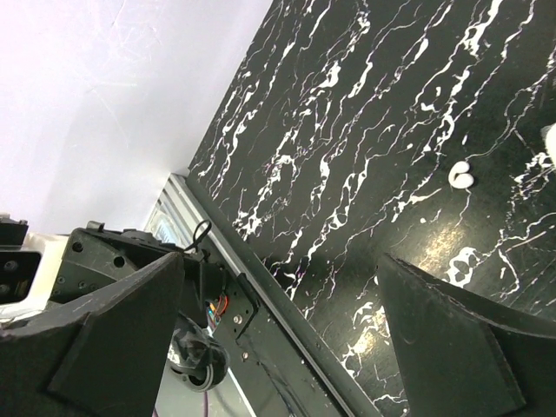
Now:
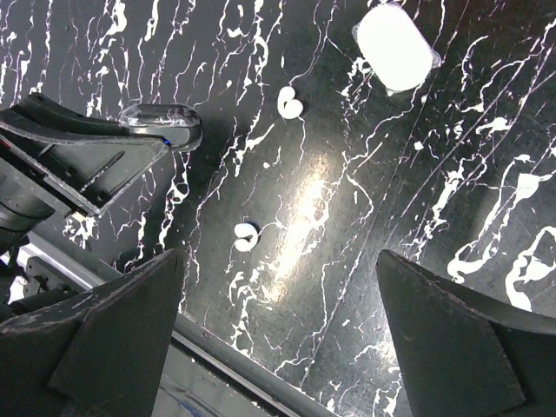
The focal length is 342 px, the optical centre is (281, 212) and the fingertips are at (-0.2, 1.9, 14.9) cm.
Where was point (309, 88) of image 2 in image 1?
[484, 167]
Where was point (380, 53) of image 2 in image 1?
out of view
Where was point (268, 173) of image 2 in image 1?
[422, 227]
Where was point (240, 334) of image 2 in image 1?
[352, 355]
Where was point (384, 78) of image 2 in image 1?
out of view
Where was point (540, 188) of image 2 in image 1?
out of view
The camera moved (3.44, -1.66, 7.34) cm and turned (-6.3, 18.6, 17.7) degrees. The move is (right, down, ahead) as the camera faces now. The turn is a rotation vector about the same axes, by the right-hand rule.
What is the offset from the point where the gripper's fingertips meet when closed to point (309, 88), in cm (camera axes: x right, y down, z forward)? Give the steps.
Match in image 1: (484, 167)
Lens distortion: small, but the shift is too small to rely on once the turn is undone
Estimated depth ≈ 30.2 cm
Right of the camera = (x − centre x) × depth ÷ focal length = (309 − 281) × 30.2 ÷ 342 = 2.5 cm
Down from the camera = (y − centre y) × depth ÷ focal length = (88 − 212) × 30.2 ÷ 342 = -10.9 cm
From the fingertips = (right, down, depth) − fingertips = (2.5, -10.9, 30.2) − (-0.2, 1.9, 14.9) = (2.7, -12.8, 15.3) cm
Is that point where the fingertips would close? no
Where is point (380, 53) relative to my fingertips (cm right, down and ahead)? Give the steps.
Match in image 1: out of view, so can't triangulate
Estimated depth ≈ 26.0 cm
Right of the camera = (x − centre x) × depth ÷ focal length = (380 − 281) × 26.0 ÷ 342 = 7.5 cm
Down from the camera = (y − centre y) × depth ÷ focal length = (53 − 212) × 26.0 ÷ 342 = -12.1 cm
From the fingertips = (right, down, depth) − fingertips = (7.5, -12.1, 26.0) − (-0.2, 1.9, 14.9) = (7.7, -14.0, 11.1) cm
Is that point where the fingertips would close? no
